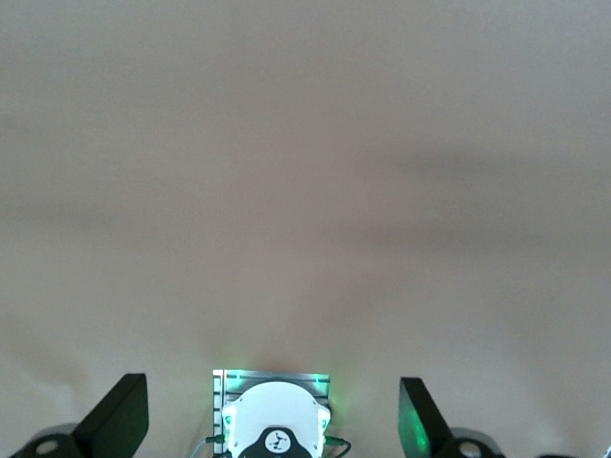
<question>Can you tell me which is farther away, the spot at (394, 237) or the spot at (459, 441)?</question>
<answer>The spot at (394, 237)</answer>
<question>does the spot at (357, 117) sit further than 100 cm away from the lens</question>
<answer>No</answer>
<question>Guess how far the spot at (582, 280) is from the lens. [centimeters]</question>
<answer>Roughly 65.3 cm</answer>
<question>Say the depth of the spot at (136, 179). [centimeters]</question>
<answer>Roughly 56.5 cm</answer>
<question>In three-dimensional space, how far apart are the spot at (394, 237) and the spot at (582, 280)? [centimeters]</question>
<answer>Roughly 30.9 cm</answer>
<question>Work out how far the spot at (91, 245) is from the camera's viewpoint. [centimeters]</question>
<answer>Roughly 60.3 cm</answer>
